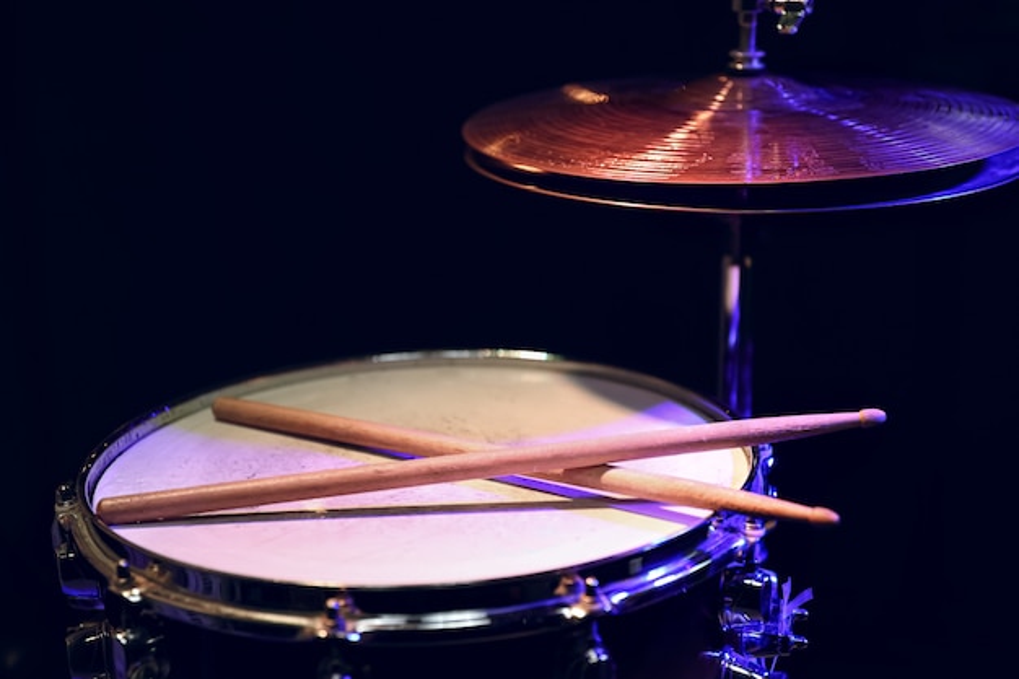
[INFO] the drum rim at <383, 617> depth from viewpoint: 34.6 inches
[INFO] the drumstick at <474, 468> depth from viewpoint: 37.5 inches
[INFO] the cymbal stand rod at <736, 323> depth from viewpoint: 48.1 inches
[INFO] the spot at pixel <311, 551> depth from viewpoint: 36.4 inches
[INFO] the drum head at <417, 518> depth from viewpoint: 37.7 inches
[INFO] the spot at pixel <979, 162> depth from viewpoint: 38.0 inches
